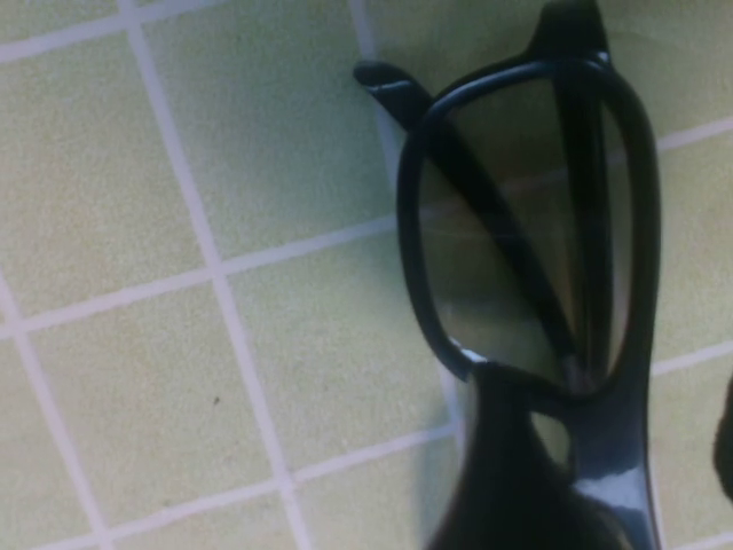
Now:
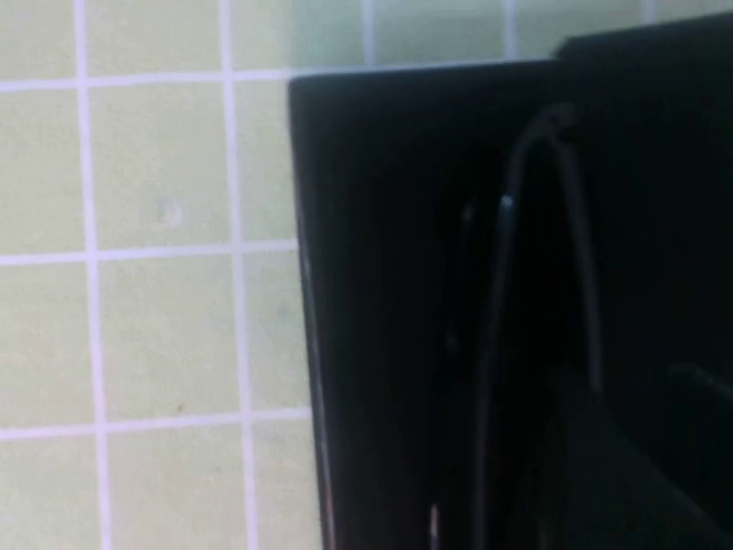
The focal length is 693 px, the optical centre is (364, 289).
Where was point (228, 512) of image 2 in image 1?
out of view
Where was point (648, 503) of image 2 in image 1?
on the gripper
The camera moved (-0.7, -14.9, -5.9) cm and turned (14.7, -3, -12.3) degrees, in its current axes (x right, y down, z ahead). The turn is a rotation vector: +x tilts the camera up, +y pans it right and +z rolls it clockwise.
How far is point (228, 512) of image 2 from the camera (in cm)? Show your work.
Same point in image 1: out of view, so can't triangulate
Depth: about 19.0 cm
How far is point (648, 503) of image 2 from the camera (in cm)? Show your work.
Same point in image 1: it moves with the camera, so can't triangulate
Depth: about 7.6 cm
